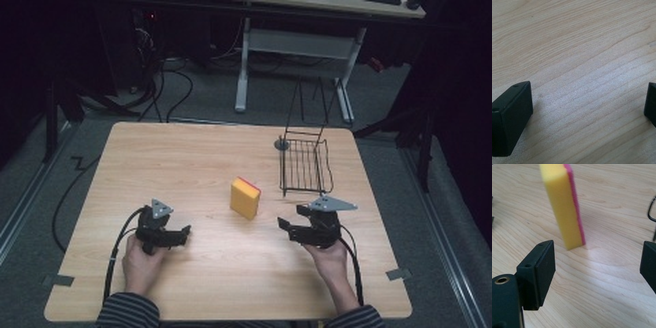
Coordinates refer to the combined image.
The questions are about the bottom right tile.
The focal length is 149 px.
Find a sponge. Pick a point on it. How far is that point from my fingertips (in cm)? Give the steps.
Where the fingertips would meet: pixel (597, 254), depth ≈ 11.2 cm
Sponge: pixel (564, 205), depth ≈ 16.0 cm
Ahead = object depth - fingertip depth = 16.0 - 11.2 = 4.8 cm
Right of the fingertips ≈ -3.2 cm
Down from the fingertips ≈ -5.0 cm
Total distance = √(ahead² + right² + down²) = √(4.8² + (-3.2)² + (-5.0)²) = 7.6 cm
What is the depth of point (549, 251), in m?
0.091
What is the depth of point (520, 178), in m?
0.389
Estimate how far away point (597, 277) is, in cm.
18.6
